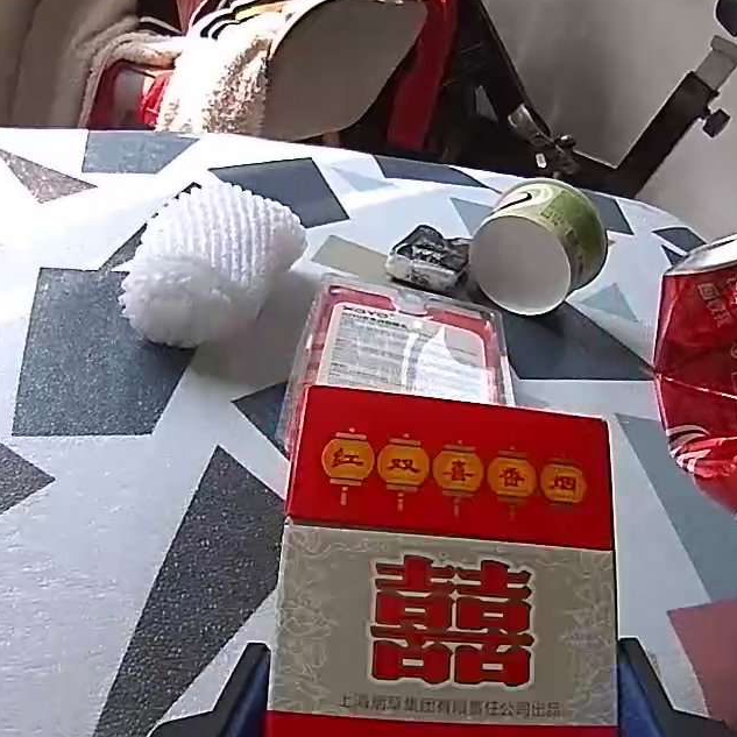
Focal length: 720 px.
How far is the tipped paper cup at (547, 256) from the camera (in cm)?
45.0
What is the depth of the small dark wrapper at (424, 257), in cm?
46.5
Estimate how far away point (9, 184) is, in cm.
42.4
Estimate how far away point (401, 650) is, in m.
0.11
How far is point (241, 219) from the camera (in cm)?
35.0
